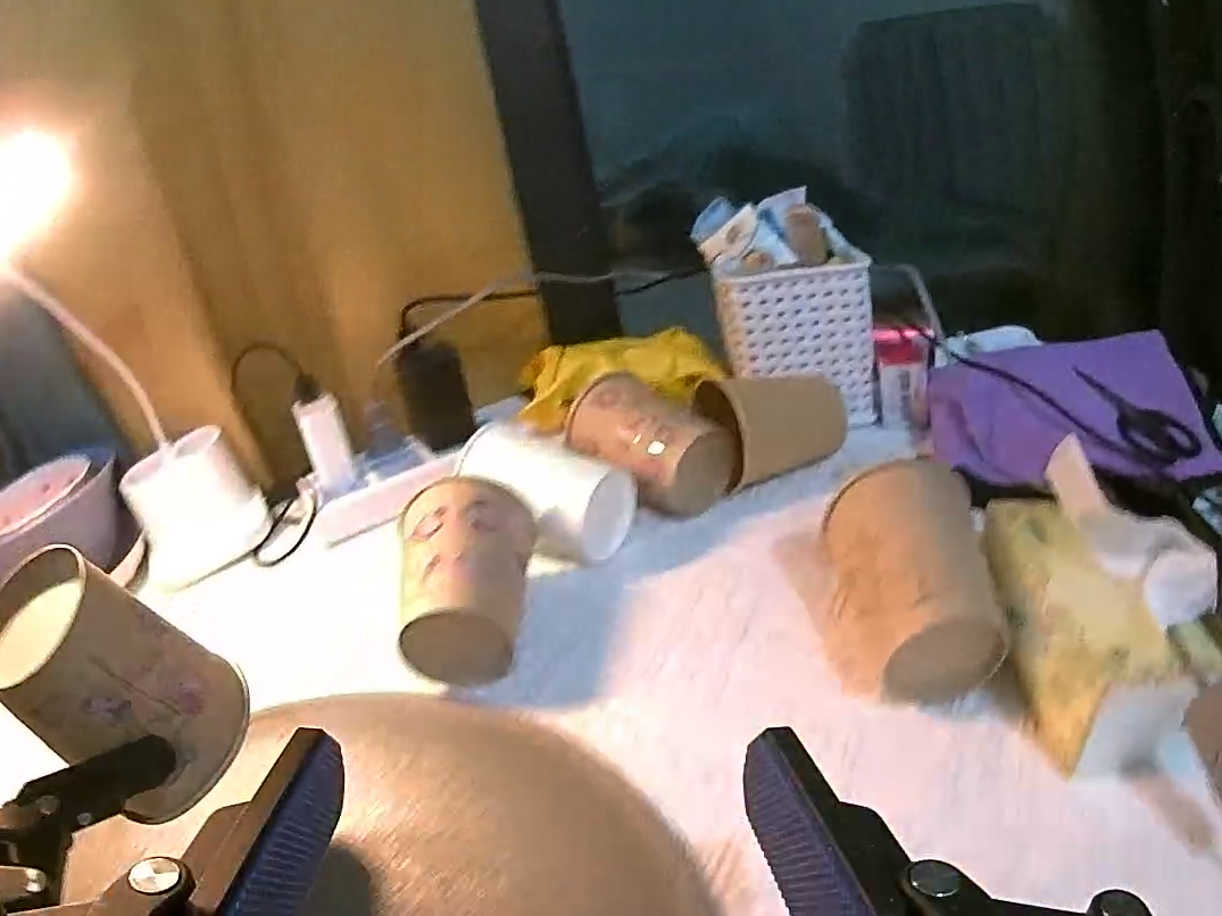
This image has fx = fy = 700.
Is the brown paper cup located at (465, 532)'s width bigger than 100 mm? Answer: No
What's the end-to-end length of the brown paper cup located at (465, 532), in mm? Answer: That's around 99 mm.
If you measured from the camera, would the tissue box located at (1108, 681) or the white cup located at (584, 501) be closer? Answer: That's the tissue box.
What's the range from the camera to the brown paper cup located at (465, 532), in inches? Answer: About 12.6 in from the camera.
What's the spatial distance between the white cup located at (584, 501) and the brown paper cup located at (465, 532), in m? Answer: Around 0.066 m, point to point.
